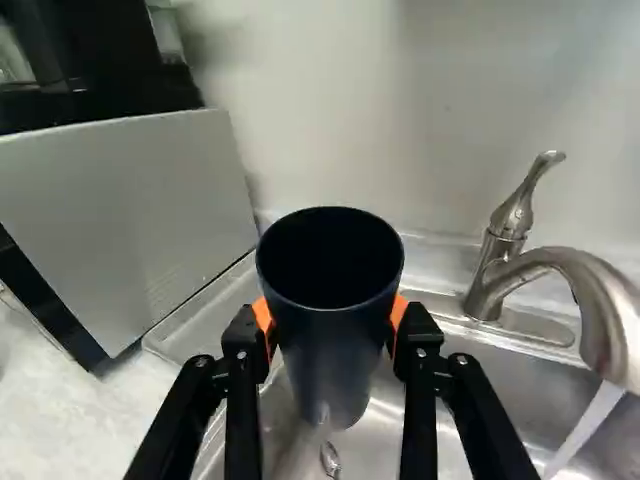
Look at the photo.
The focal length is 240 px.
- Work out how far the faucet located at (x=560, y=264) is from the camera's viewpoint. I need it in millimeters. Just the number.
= 206
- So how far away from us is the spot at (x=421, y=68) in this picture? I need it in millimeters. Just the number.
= 356
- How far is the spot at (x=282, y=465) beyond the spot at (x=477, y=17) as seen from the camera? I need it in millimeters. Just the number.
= 78
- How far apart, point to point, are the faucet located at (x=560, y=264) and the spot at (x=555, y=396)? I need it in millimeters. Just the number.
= 293
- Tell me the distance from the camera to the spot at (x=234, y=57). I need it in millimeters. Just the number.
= 458
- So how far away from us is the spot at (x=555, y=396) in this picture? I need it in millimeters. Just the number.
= 352
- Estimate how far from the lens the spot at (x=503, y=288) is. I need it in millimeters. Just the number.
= 315
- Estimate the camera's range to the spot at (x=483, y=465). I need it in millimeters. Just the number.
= 87
